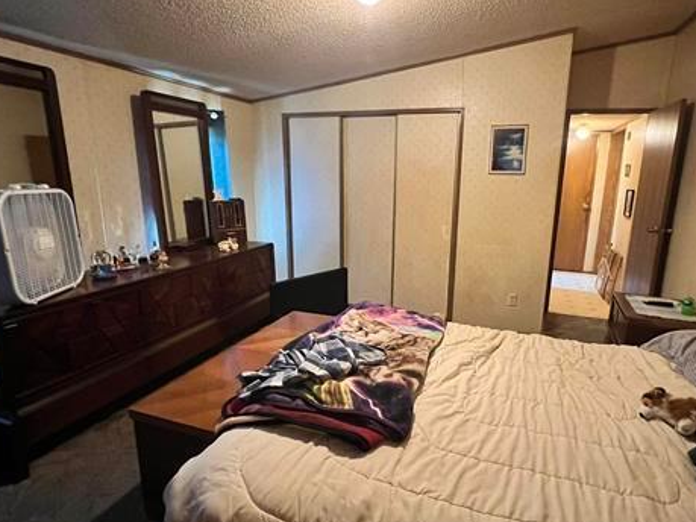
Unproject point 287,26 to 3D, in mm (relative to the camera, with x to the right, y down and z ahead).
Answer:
(-340, -1396, 2236)

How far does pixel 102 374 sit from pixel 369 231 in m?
2.31

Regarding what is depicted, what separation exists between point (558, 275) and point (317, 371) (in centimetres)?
514

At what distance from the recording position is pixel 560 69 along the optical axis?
8.75 feet

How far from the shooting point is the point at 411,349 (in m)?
1.57

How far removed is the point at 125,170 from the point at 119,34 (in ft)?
2.94

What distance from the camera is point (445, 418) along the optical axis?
3.99 ft

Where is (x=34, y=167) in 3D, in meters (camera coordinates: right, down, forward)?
(-1.70, -0.52, 2.27)

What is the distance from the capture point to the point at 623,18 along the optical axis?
8.04 feet

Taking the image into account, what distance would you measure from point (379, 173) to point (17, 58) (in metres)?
2.45

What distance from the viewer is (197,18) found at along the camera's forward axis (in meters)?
2.07

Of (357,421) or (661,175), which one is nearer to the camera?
(357,421)

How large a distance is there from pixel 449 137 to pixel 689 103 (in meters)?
1.73

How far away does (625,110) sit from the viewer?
301 centimetres

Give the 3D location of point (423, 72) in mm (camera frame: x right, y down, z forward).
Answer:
(677, -1641, 3123)

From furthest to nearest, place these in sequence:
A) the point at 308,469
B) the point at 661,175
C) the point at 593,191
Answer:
the point at 593,191, the point at 661,175, the point at 308,469

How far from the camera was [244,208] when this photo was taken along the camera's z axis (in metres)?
3.65

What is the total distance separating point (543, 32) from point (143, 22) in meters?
2.65

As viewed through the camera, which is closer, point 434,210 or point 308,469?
point 308,469

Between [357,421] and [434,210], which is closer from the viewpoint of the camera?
[357,421]

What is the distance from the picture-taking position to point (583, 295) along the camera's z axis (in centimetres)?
437

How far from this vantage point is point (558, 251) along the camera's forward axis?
18.0 feet

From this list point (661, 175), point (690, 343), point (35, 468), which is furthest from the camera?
point (661, 175)
